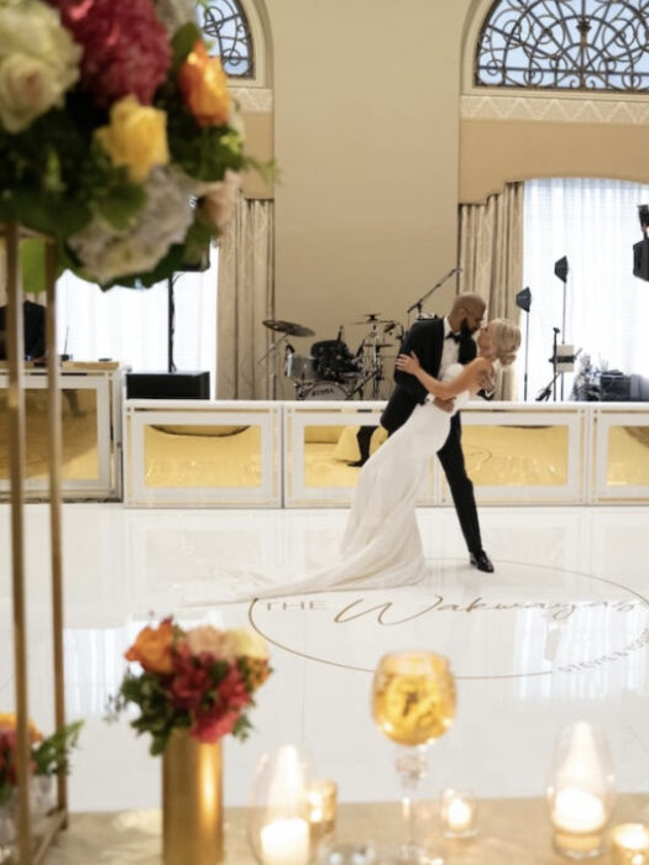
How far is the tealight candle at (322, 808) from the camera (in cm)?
128.8
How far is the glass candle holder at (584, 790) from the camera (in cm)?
128.6
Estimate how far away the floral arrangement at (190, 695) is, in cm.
129.5
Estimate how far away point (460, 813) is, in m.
1.318
